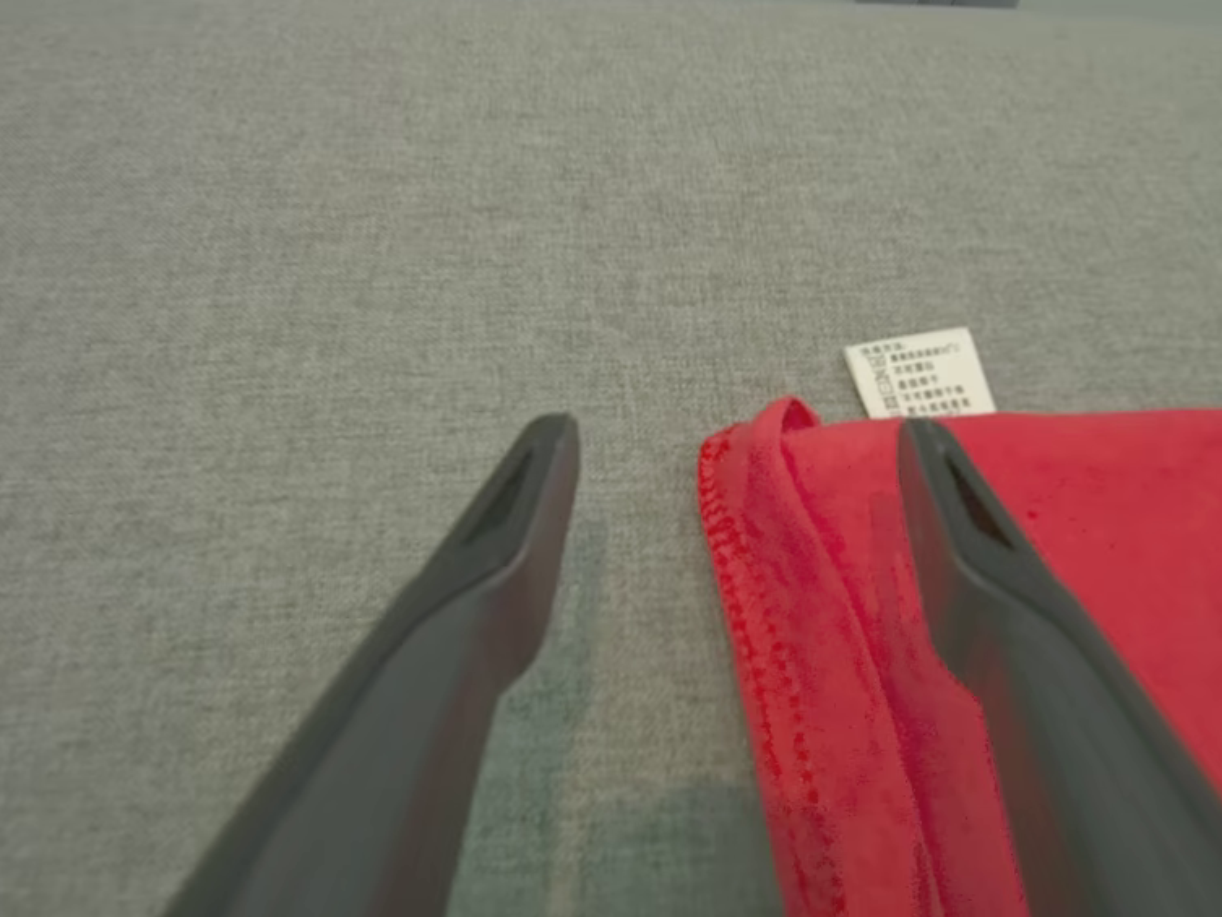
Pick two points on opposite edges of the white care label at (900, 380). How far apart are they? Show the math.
True size ≈ 2.6 cm
Endpoints: (855, 387), (982, 368)
Apparent size = √((982 - 855)² + (387 - 368)²) = 128 px
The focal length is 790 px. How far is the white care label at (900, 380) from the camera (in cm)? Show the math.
Distance = focal length × true size / apparent size = 790 × 2.6 / 128 = 16.0 cm
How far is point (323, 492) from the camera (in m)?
0.129
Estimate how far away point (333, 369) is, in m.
0.142
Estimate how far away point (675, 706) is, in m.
0.117
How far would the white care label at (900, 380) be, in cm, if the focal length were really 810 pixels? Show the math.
Distance = focal length × true size / apparent size = 810 × 2.6 / 128 = 16.5 cm
